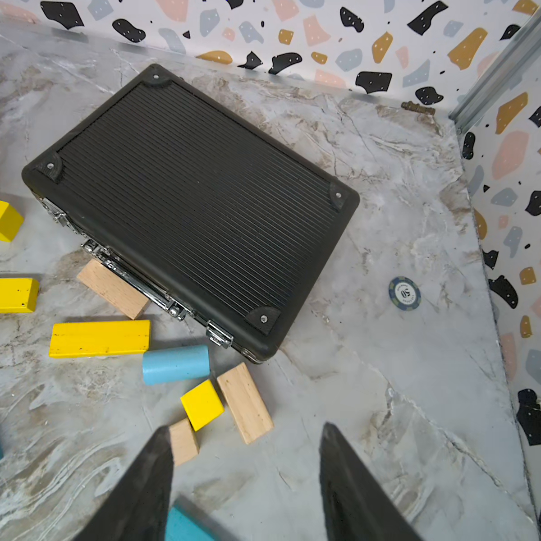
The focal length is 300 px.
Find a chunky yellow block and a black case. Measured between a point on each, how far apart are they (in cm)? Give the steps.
Chunky yellow block: pixel (89, 339), depth ≈ 29.2 cm
Black case: pixel (198, 207), depth ≈ 30.5 cm
Gap across the image ≈ 15.8 cm
Depth gap = 30.5 − 29.2 = 1.3 cm
Distance = √(gap across the image² + depth gap²) = √(15.8² + 1.3²) = 15.9 cm
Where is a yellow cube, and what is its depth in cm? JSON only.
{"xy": [201, 402], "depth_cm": 27.0}
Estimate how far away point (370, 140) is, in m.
0.455
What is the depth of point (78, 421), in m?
0.278
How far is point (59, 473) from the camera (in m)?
0.262
